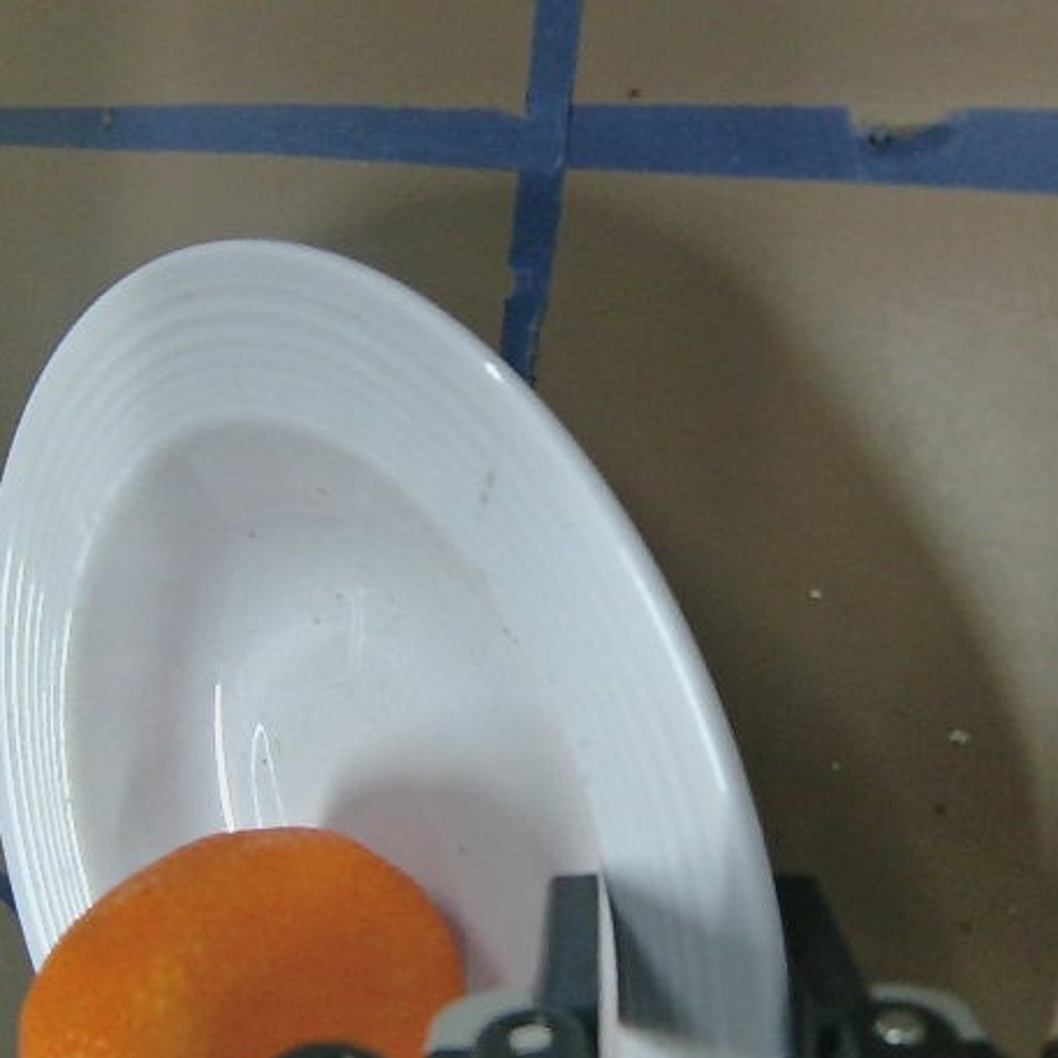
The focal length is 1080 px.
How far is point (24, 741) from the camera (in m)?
0.250
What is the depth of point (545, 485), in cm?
14.4
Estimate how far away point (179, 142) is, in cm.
24.0
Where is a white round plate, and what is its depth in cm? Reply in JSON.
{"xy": [313, 577], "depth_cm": 21.5}
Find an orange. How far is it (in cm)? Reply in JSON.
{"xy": [258, 943], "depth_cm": 16.8}
